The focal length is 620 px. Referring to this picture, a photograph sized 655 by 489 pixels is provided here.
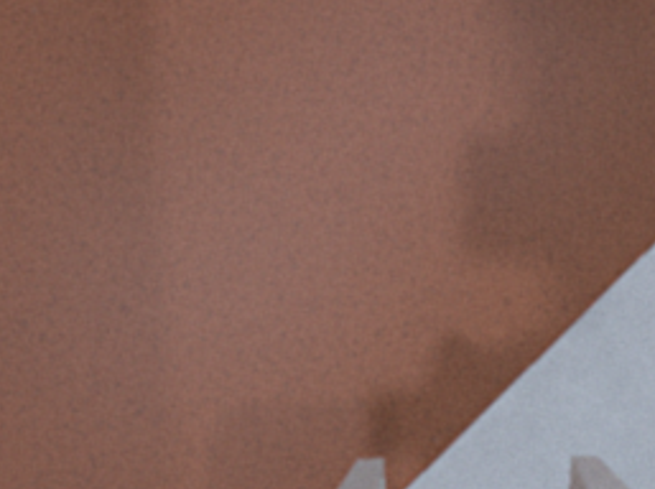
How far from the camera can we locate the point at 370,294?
0.213 meters

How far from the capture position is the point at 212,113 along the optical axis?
21.7 centimetres

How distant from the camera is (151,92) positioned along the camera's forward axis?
0.717ft

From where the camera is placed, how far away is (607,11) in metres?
0.206
